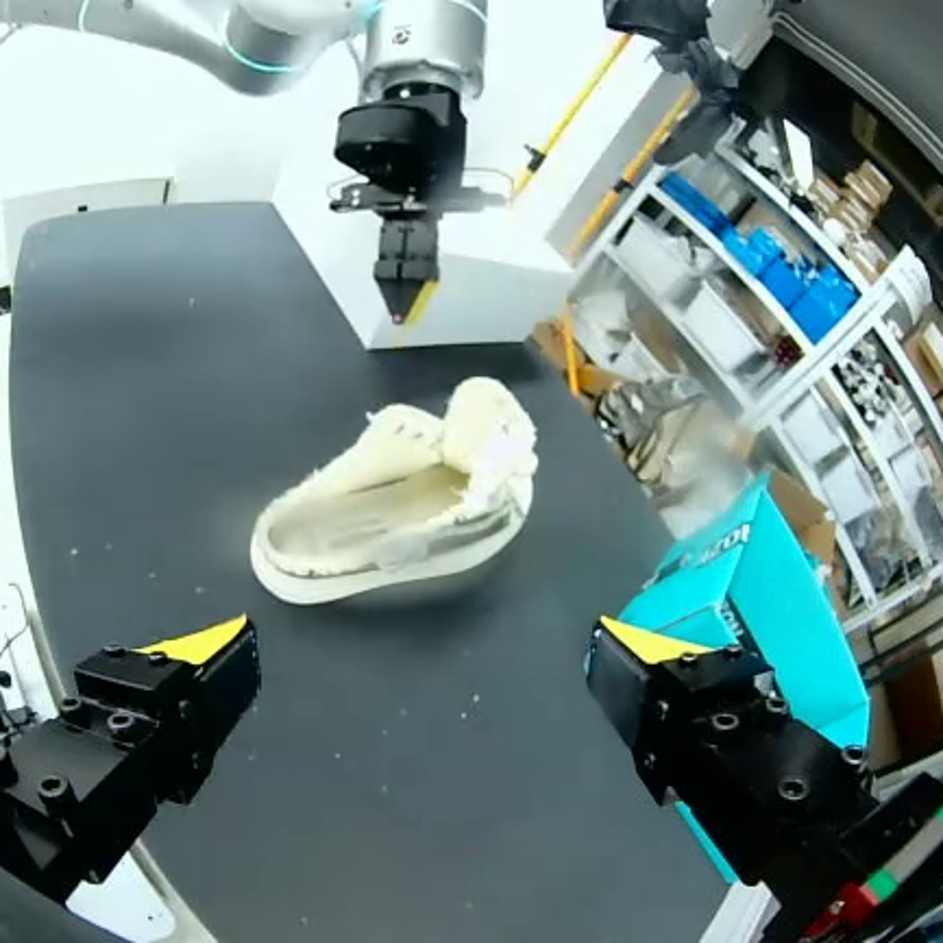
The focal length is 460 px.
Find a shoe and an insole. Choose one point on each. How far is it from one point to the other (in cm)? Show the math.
Shoe: at (430, 493), depth ≈ 35.9 cm
Insole: at (327, 525), depth ≈ 33.1 cm
Difference in the image plane ≈ 7.8 cm
Depth difference = 35.9 - 33.1 = 2.8 cm
Distance = √(difference in the image plane² + depth difference²) = √(7.8² + 2.8²) = 8.3 cm
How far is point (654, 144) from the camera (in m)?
1.472
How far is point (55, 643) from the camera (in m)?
0.214
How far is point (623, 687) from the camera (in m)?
0.091
